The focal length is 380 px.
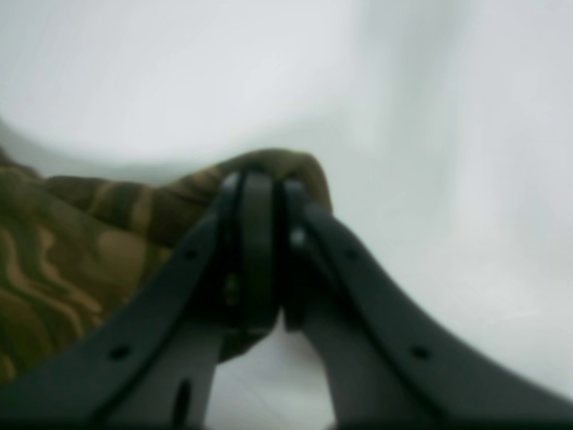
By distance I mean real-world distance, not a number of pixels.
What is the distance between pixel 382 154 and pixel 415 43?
0.05m

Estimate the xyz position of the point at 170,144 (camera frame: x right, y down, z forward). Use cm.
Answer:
(-6.0, -3.6, 19.2)

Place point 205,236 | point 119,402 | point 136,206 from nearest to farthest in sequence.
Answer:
1. point 119,402
2. point 205,236
3. point 136,206

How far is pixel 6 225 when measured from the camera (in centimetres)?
16.4

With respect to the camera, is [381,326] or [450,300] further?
[450,300]

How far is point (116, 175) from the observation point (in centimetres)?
19.6

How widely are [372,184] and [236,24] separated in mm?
107

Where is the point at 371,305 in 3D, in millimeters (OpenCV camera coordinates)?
(15, 16, 69)

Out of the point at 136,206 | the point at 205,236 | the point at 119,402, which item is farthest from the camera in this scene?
the point at 136,206

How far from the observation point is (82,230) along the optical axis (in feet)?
0.50

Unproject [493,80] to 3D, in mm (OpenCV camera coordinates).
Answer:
(88, -57, 163)

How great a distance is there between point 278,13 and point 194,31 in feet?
0.15

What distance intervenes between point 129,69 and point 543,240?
0.700ft

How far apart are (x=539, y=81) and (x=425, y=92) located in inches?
1.75

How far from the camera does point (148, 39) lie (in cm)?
20.0

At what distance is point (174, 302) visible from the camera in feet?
0.23

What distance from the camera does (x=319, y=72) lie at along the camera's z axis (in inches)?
7.05

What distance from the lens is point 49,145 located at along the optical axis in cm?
20.7

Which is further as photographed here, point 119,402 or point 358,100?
point 358,100

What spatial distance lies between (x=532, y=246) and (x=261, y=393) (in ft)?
0.43

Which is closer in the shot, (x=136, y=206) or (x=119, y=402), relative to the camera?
(x=119, y=402)

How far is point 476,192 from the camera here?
0.527 feet

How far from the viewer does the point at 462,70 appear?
0.17 metres
